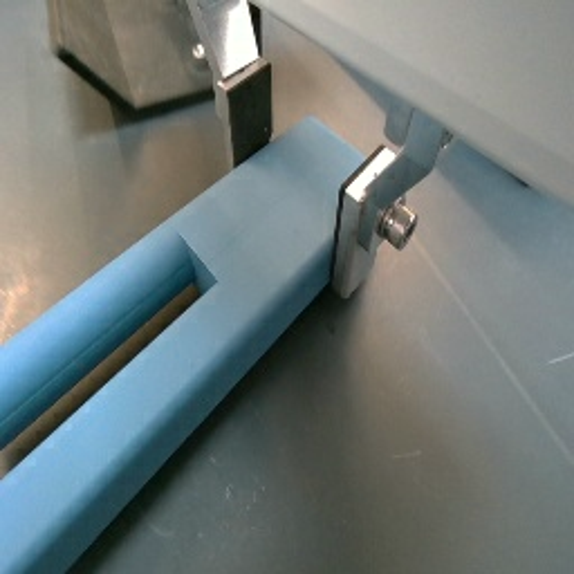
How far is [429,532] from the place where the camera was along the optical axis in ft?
0.341

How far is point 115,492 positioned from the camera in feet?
0.325

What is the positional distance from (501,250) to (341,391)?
9.5cm

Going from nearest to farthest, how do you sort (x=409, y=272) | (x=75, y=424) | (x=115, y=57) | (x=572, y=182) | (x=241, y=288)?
(x=572, y=182) < (x=75, y=424) < (x=241, y=288) < (x=409, y=272) < (x=115, y=57)

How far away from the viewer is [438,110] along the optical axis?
6.6 centimetres

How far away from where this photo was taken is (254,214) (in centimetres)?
13.9

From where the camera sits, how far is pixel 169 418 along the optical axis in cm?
10.4

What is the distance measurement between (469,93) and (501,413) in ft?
0.313

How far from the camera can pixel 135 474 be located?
10.2cm

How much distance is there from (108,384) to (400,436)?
0.094 m

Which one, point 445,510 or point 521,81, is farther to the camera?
point 445,510

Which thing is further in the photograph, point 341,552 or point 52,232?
point 52,232

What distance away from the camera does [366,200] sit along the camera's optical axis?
4.45 inches

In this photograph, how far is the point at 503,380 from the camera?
128mm

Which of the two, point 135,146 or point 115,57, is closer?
point 135,146

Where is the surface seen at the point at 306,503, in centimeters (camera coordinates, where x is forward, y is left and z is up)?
(10.7, -0.8, -5.0)

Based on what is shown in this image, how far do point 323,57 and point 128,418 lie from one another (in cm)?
21.4

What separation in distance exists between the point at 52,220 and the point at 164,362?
0.095 metres

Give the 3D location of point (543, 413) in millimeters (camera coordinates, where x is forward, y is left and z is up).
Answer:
(122, -93, -34)

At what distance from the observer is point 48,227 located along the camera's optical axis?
159 mm

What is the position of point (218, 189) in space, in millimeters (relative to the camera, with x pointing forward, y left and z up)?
(145, 26, 30)

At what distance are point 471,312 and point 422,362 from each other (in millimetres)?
30

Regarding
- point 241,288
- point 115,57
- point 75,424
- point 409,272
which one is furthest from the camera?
point 115,57
